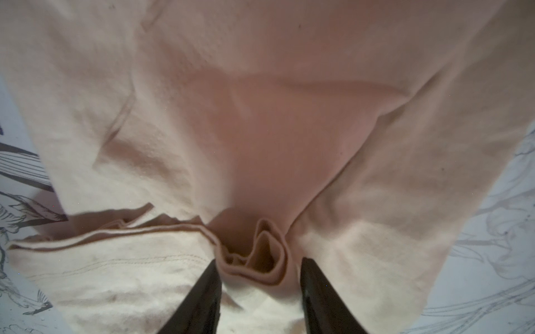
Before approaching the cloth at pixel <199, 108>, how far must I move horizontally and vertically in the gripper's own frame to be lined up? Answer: left: 3.0 cm; up: 7.1 cm
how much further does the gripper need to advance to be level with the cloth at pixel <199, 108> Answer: approximately 2.4 cm
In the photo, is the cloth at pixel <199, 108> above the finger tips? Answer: yes
